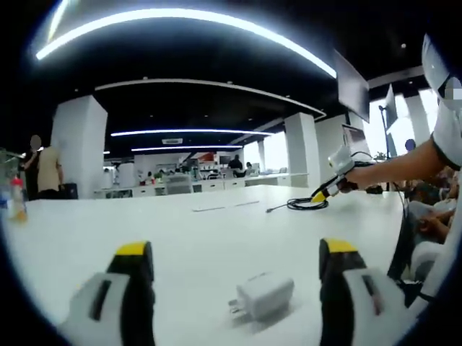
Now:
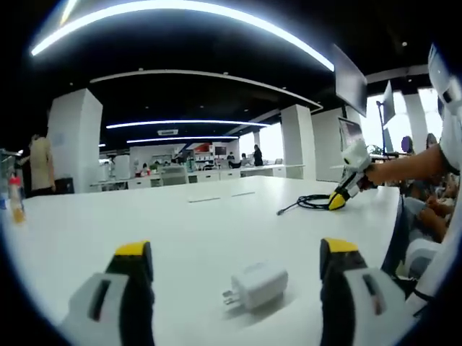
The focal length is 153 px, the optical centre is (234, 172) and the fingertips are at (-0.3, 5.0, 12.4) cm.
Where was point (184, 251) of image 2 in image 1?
[188, 260]
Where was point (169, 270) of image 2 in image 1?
[172, 278]
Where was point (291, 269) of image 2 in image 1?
[295, 278]
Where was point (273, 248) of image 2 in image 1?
[278, 257]
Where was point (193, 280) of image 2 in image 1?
[196, 288]
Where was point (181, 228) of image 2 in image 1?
[185, 238]
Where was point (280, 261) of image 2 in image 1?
[284, 270]
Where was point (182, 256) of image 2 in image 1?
[185, 265]
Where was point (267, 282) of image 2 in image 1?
[273, 292]
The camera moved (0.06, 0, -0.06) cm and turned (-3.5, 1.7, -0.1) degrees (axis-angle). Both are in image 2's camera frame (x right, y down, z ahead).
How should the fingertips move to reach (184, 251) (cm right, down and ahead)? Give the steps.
Same point in image 1: (188, 260)
Lens distortion: too large to triangulate
Depth by eye ≈ 22.0 cm
Right of the camera ≈ -8.3 cm
Down from the camera ≈ 13.1 cm
Offset = (right, down, depth) − fingertips = (-8.3, 13.1, 22.0) − (-0.3, 5.0, 12.4) = (-8.0, 8.1, 9.6) cm
If I closed now, would that point be between the fingertips? no
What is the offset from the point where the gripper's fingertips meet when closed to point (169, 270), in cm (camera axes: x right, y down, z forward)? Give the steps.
Same point in image 1: (172, 278)
Lens distortion: too large to triangulate
Depth by eye ≈ 16.3 cm
Right of the camera ≈ -8.9 cm
Down from the camera ≈ 13.4 cm
Offset = (right, down, depth) − fingertips = (-8.9, 13.4, 16.3) − (-0.3, 5.0, 12.4) = (-8.6, 8.4, 3.9) cm
If I closed now, would that point be between the fingertips? no
